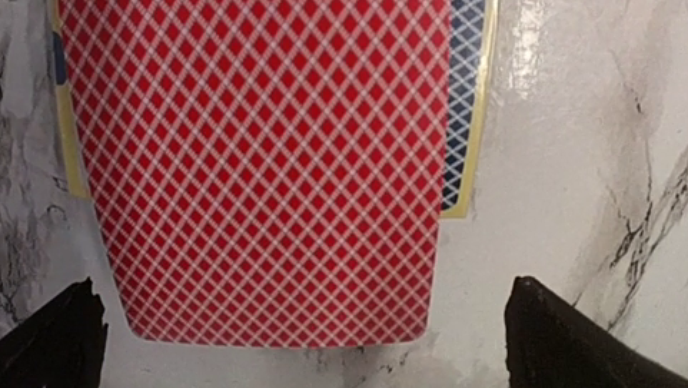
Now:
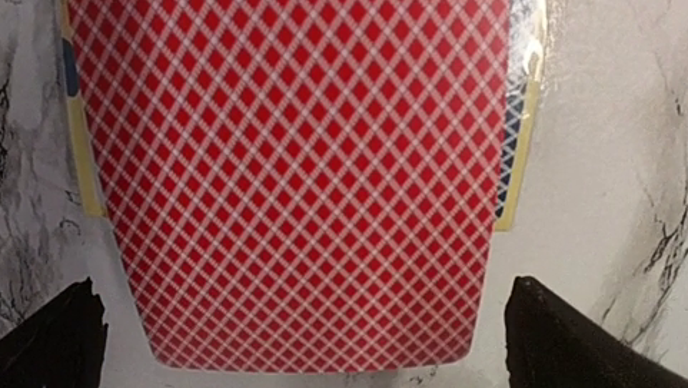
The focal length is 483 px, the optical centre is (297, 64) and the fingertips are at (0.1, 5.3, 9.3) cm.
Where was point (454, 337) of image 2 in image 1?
[409, 315]
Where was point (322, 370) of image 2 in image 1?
[286, 344]
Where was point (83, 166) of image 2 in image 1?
[69, 150]
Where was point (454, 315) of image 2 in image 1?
[408, 293]
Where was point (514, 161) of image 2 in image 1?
[467, 150]
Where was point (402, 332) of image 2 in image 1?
[360, 309]
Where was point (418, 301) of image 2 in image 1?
[373, 277]
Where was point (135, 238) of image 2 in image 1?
[113, 212]
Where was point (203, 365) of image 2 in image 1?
[176, 338]
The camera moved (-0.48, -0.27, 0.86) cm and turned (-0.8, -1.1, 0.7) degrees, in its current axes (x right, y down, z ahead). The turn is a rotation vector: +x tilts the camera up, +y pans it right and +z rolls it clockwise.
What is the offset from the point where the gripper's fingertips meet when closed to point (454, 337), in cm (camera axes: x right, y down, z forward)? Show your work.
In image 1: (409, 315)
Lens distortion: too large to triangulate
Depth: about 7.8 cm
Right of the camera: about 2.9 cm
Down from the camera: about 5.1 cm
From the fingertips = (right, down, depth) - fingertips = (2.9, 5.1, 7.8) - (0.1, 5.3, 9.3) = (2.8, -0.2, -1.5) cm
Between the fingers? maybe
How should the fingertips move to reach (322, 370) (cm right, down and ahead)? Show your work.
In image 1: (286, 344)
Lens distortion: too large to triangulate
Depth: about 8.1 cm
Right of the camera: about 0.5 cm
Down from the camera: about 6.0 cm
From the fingertips = (right, down, depth) - fingertips = (0.5, 6.0, 8.1) - (0.1, 5.3, 9.3) = (0.4, 0.7, -1.2) cm
Between the fingers? yes
